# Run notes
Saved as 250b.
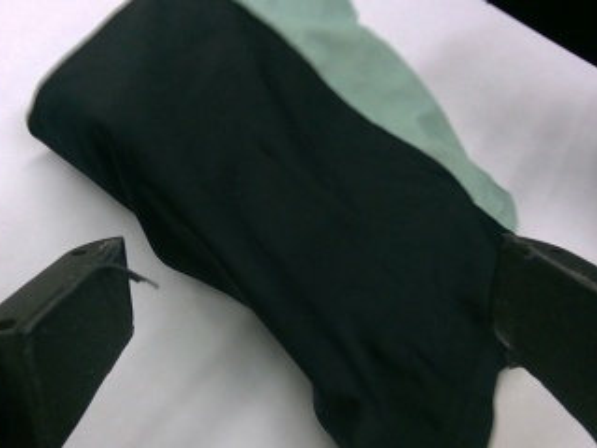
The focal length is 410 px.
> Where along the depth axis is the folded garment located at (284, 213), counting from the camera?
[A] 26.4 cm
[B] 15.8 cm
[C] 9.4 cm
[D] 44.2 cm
[B]
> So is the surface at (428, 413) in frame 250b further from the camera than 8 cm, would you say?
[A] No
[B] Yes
[B]
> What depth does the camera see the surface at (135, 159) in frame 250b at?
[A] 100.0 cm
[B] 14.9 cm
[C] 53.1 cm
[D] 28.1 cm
[B]
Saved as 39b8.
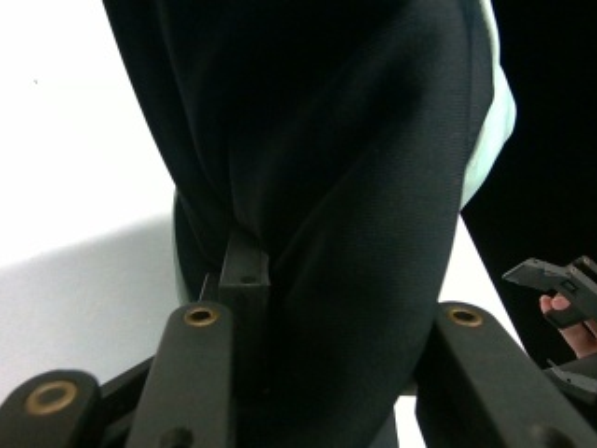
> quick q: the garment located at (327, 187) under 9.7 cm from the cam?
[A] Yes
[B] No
[A]
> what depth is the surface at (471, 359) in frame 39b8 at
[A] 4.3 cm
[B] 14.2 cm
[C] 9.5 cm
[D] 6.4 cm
[D]
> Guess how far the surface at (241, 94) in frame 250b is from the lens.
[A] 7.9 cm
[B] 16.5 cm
[B]
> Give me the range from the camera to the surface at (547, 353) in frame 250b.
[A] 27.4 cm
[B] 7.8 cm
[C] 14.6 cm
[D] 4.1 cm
[B]
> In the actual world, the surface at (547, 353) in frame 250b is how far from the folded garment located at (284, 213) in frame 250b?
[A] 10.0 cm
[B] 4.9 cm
[A]
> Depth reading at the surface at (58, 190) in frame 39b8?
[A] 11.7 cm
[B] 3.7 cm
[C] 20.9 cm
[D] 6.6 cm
[C]
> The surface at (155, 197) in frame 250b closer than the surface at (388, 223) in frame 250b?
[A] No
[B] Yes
[B]
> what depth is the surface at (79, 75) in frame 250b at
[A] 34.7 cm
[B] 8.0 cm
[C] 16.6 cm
[C]
